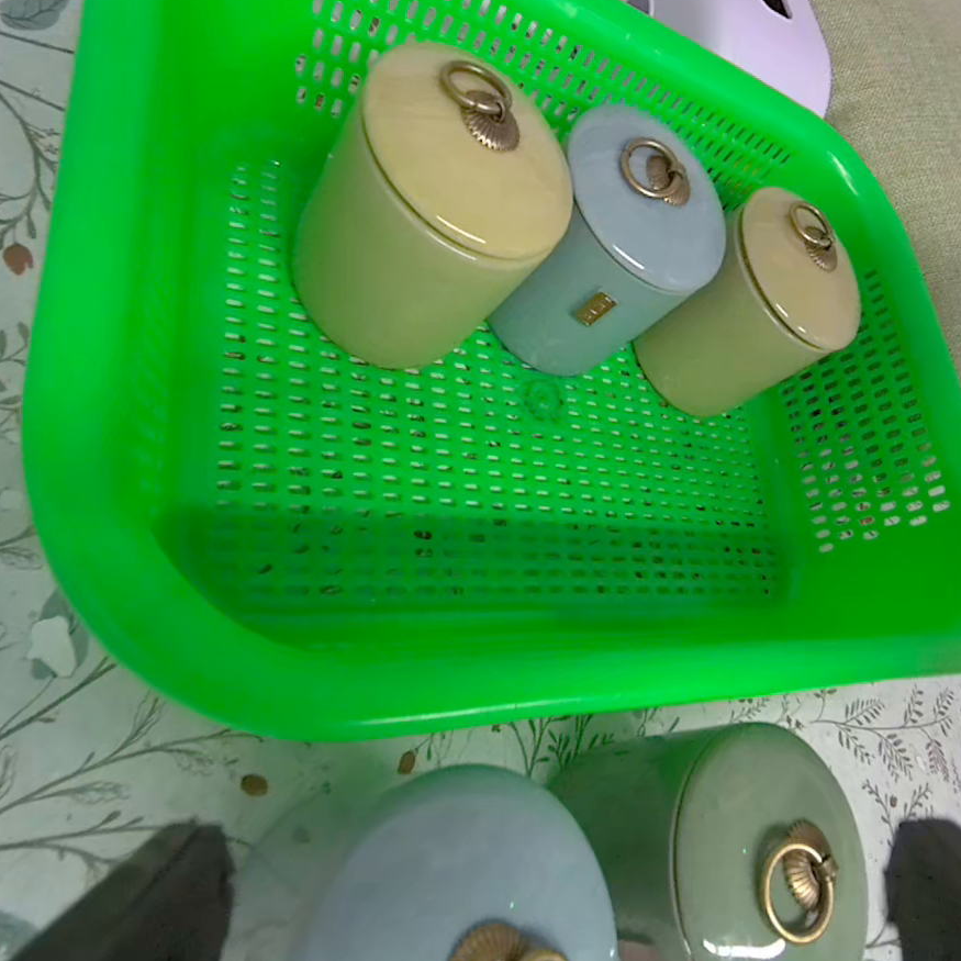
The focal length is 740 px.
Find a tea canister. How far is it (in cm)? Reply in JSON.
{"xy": [435, 213], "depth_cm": 22.7}
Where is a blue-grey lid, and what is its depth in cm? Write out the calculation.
Position in the image: (655, 236)
Edge pixels: (586, 113), (707, 282)
Apparent size = √((707 - 586)² + (282 - 113)²) = 208 px
True size ≈ 7.8 cm
Distance = focal length · true size / apparent size = 740 · 7.8 / 208 = 27.8 cm
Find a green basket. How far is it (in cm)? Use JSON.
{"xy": [347, 547], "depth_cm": 26.3}
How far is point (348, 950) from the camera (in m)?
0.149
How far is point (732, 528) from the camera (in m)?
0.382
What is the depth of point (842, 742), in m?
0.379
